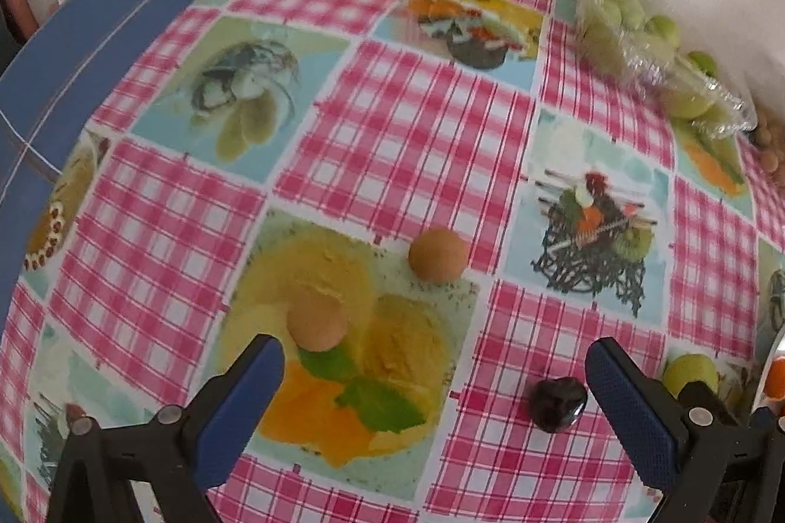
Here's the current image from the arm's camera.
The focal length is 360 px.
From the image, the width of the small brown fruit near (436, 253) is estimated at 0.027 meters.
Comparing how far the small brown fruit near (436, 253) and the green apple near (660, 26) are from the camera, the nearer is the small brown fruit.
Seen from the camera, the dark cherry near (555, 400) lies at a depth of 0.146 meters.
Between the small brown fruit near (436, 253) and the green apple near (660, 26), the distance is 0.313 meters.
